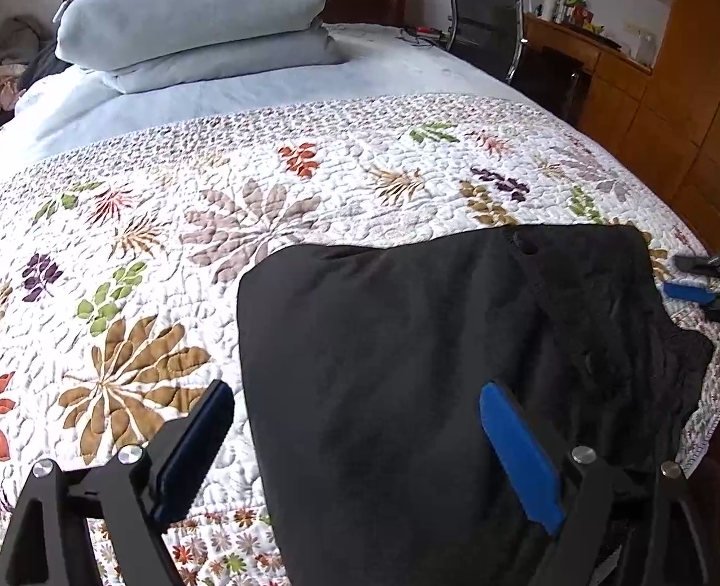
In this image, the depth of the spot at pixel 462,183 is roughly 42.7 cm.
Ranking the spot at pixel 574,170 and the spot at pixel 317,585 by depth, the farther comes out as the spot at pixel 574,170.
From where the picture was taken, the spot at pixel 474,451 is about 17.1 cm away.
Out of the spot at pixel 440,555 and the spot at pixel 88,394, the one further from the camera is the spot at pixel 88,394.
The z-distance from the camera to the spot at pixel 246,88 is 67.6 cm.
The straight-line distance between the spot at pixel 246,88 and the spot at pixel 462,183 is 57.3 cm.
